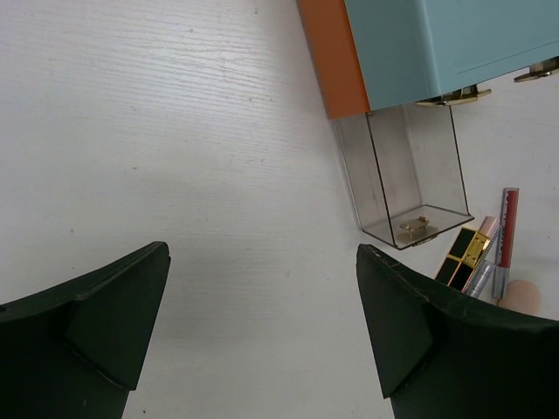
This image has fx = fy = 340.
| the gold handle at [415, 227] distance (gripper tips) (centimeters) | 22.0 |
